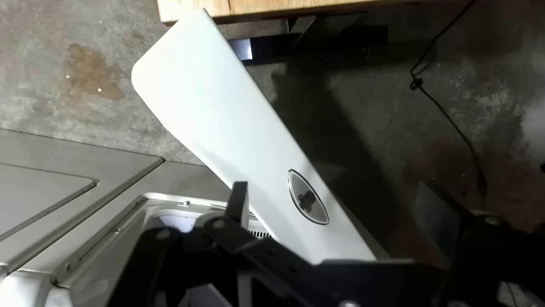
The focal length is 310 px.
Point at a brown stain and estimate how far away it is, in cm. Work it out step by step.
Location: (93, 76)
Endpoints: (69, 69), (120, 74)
Size in the image = sqrt((120 - 69)^2 + (74 - 69)^2) = 51 px
Real size ≈ 18.8 cm
Depth = focal length * real size / size in the image = 310 * 18.8 / 51 = 114.3 cm
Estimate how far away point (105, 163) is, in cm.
105.0
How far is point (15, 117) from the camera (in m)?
1.204
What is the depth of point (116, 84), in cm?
119.8
